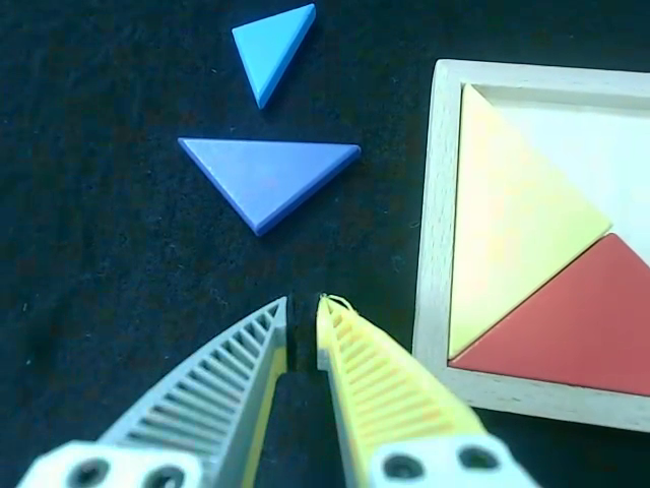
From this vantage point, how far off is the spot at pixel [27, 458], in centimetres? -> 14.6 cm
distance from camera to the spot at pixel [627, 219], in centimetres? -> 15.4 cm
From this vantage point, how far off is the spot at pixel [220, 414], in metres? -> 0.090 m
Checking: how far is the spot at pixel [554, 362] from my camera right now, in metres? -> 0.140 m
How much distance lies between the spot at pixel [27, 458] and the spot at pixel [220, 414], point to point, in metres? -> 0.099 m
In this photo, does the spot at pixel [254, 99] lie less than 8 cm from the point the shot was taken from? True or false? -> False
